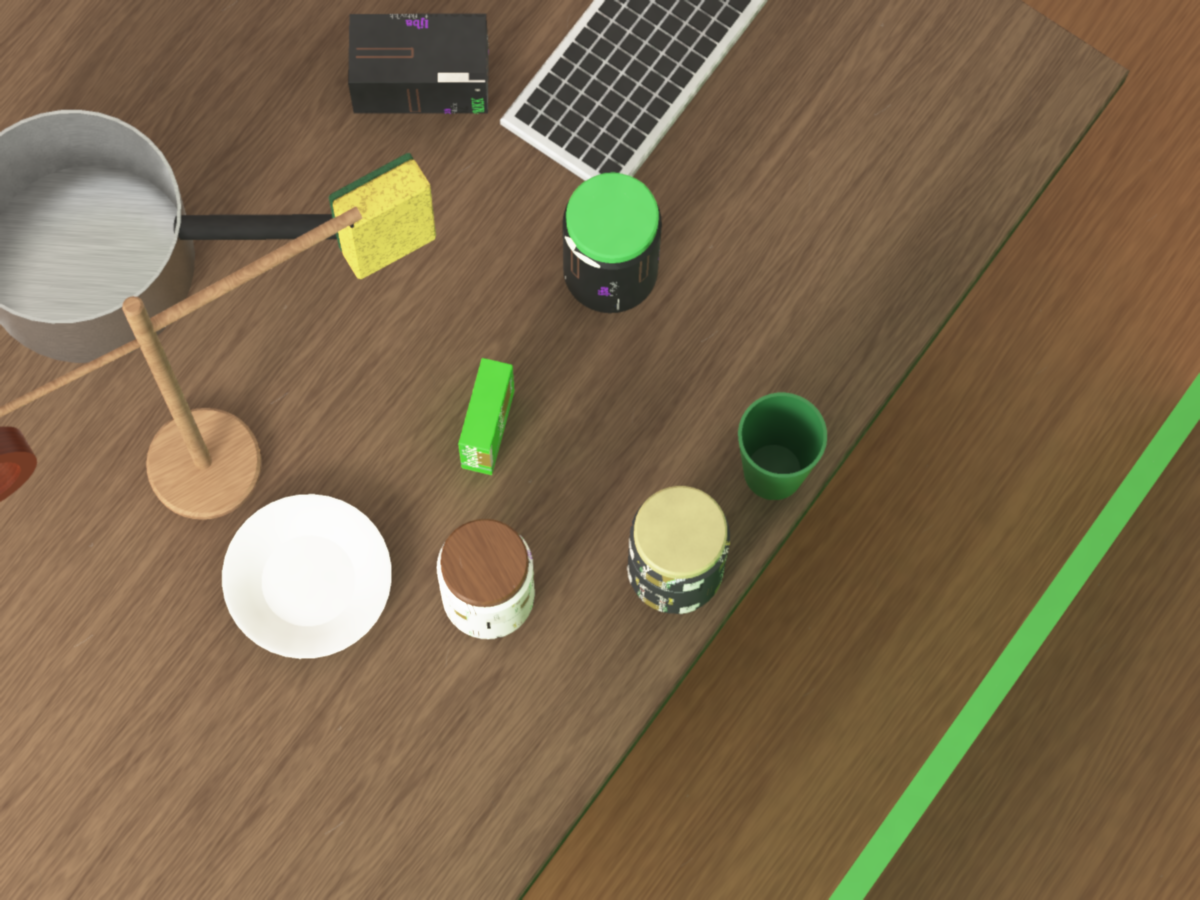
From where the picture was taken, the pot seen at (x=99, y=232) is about 2.49 metres away.
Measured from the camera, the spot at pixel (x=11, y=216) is 2.50 metres away.
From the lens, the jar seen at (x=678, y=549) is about 2.28 metres away.
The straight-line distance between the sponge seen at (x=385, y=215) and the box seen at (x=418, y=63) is 0.37 metres.
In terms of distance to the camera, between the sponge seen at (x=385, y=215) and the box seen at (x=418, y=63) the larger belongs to the box.
